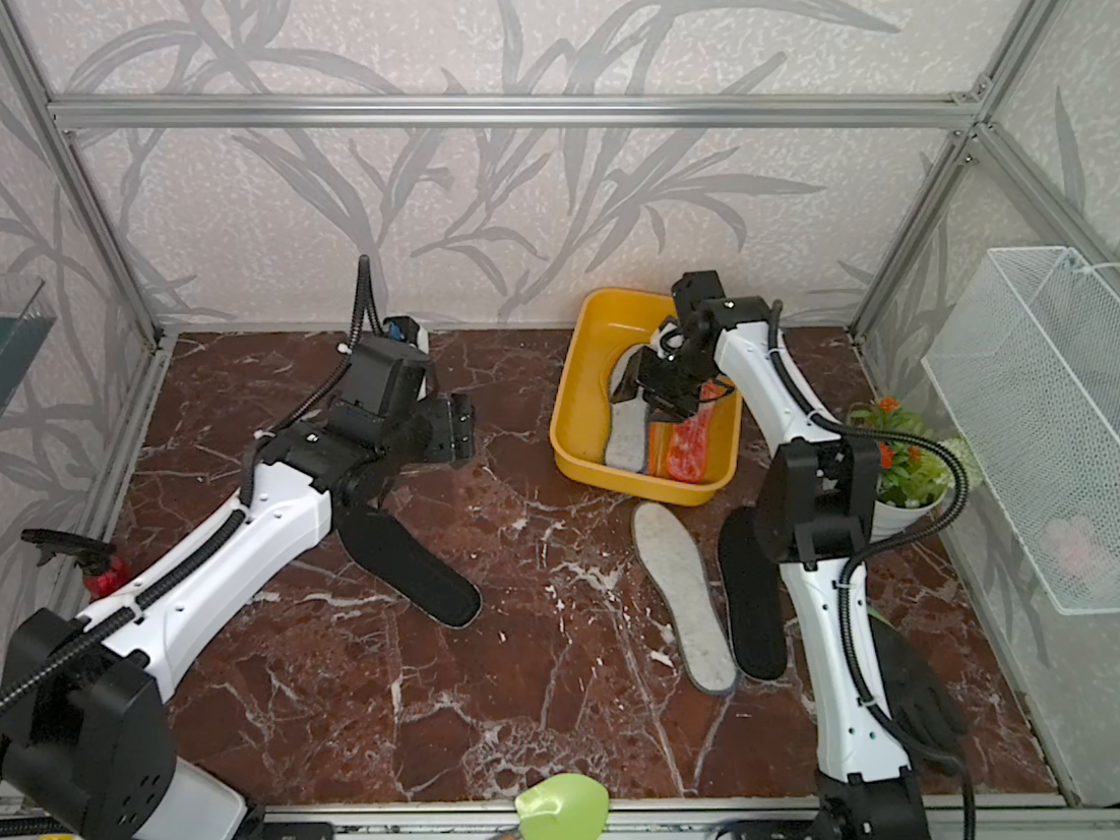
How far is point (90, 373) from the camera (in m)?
1.112
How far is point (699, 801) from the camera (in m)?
0.797
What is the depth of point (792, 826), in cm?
76.4
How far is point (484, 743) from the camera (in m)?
0.829
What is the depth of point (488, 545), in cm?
98.3
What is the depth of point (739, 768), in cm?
81.0
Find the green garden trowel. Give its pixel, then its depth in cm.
(563, 818), 77.7 cm
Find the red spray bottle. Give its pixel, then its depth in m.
(50, 543), 0.801 m
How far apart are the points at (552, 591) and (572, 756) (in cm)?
19.4
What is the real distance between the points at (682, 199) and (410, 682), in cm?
75.7
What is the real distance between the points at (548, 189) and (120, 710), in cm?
86.4
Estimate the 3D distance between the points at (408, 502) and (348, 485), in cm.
44.5
